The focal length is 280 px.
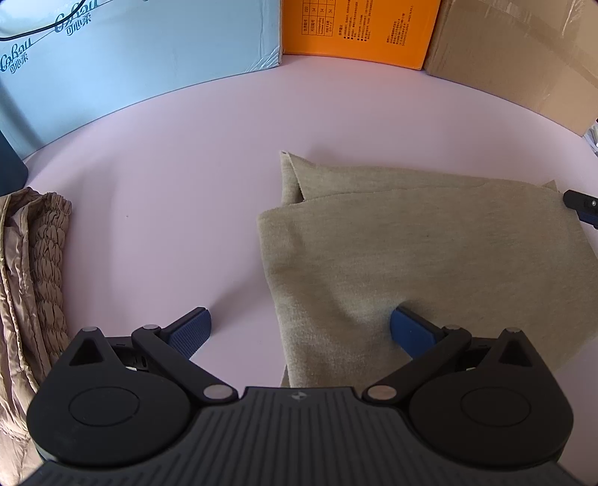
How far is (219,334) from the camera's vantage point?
0.154m

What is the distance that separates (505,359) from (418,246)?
116 millimetres

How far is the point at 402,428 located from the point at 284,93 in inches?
11.91

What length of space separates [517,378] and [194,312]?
0.140 metres

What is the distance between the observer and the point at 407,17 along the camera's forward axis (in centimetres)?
24.9

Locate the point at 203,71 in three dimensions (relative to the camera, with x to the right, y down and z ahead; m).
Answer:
(-0.115, -0.206, 0.272)

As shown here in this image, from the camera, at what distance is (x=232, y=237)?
0.606 ft

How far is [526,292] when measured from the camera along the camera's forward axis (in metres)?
0.162

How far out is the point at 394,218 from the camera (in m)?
0.189

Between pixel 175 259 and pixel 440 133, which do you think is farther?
pixel 440 133

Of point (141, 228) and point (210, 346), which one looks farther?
point (141, 228)

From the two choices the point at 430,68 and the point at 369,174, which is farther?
the point at 430,68

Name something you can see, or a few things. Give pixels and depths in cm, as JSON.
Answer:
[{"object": "beige garment", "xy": [429, 254], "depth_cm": 17.7}]

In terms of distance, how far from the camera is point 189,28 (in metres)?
0.215

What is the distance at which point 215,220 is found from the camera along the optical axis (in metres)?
0.191

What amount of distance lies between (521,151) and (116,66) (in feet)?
1.600

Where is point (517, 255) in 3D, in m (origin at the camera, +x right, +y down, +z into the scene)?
(0.173, 0.008, 0.176)

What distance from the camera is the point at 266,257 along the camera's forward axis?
16.7cm
